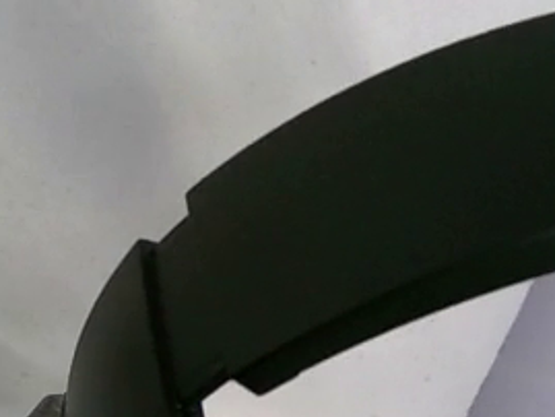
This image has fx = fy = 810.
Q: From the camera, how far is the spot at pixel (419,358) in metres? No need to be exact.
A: 0.49 metres
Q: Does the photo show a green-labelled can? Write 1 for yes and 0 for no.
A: 0
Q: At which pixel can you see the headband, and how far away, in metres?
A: (409,166), 0.08 metres
